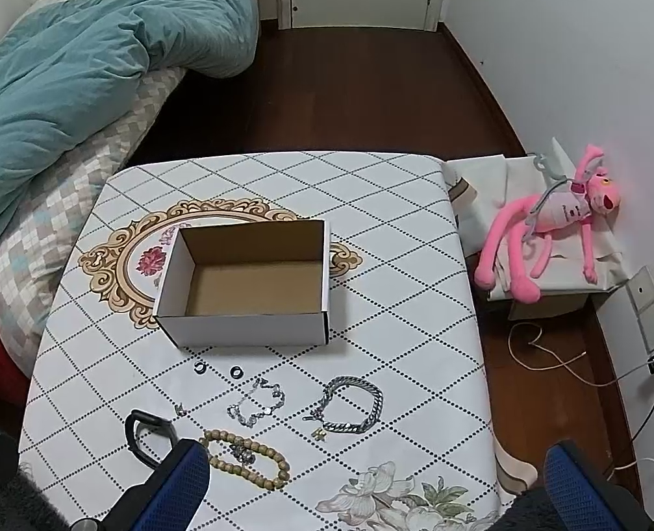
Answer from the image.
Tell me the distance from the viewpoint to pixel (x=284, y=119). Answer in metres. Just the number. 1.482
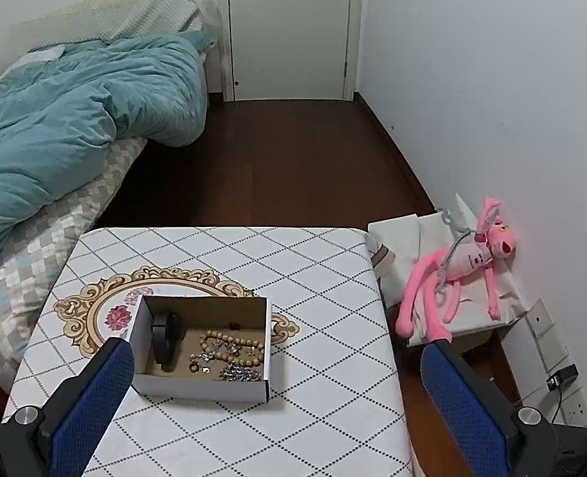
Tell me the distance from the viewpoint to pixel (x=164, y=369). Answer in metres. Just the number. 0.429
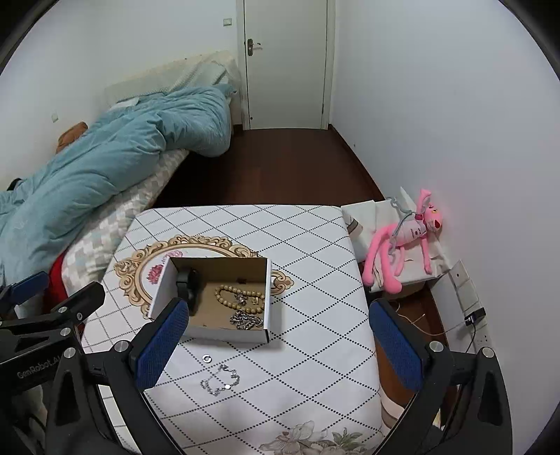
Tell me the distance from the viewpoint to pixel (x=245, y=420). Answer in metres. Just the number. 0.224
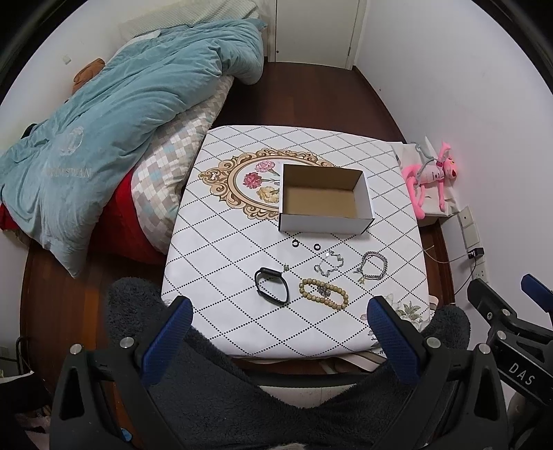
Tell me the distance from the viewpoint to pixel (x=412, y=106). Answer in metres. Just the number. 0.954
